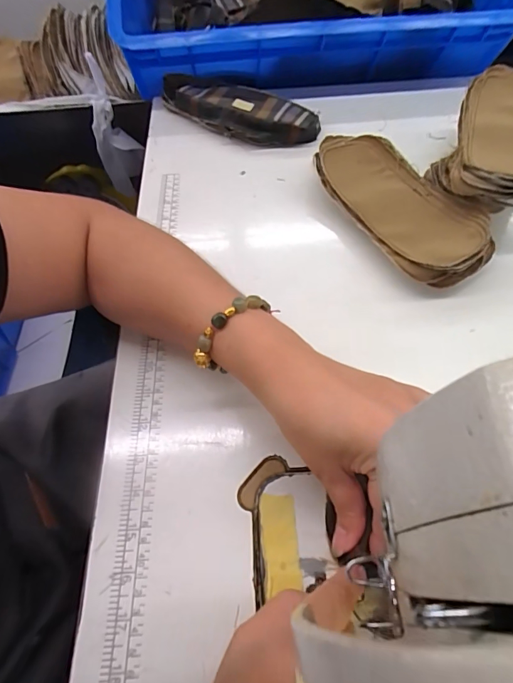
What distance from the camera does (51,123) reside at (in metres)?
0.566

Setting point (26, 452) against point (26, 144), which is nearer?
point (26, 452)

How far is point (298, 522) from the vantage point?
0.885ft

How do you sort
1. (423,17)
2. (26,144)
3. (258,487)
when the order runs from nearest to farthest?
(258,487)
(423,17)
(26,144)

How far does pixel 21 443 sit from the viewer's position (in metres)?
0.410

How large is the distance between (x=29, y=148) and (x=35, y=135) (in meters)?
0.030

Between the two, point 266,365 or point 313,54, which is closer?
point 266,365

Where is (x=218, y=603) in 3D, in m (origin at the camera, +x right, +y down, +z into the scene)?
(-0.024, 0.165, 0.248)

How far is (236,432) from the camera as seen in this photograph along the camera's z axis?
0.306m

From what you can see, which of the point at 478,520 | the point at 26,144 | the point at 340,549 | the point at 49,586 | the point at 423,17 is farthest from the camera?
the point at 26,144

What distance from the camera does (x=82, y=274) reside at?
31.9 centimetres

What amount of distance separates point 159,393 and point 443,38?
1.859ft

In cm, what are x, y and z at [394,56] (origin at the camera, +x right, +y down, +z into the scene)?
(18.5, -38.2, 52.7)

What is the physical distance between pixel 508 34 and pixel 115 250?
56.5 cm

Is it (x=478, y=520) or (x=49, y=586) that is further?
(x=49, y=586)

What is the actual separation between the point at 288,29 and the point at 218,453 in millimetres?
502

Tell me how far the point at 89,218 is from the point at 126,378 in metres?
0.132

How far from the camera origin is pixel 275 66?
0.533m

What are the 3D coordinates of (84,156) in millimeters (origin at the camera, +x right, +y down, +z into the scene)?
(-270, -292, 619)

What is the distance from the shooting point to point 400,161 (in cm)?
41.5

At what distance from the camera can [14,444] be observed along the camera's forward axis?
0.409 meters

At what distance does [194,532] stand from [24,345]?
62.7 centimetres

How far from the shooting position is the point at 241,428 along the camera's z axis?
0.307 meters
